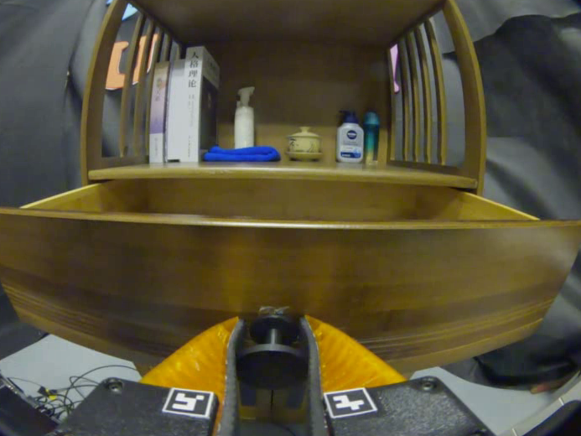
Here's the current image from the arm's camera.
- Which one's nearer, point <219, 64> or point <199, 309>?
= point <199, 309>
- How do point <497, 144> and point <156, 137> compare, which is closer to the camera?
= point <156, 137>
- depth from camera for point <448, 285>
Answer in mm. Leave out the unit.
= 152
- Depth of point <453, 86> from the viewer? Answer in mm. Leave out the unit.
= 782
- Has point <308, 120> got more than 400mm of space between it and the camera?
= yes
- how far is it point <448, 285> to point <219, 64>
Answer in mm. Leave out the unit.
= 697
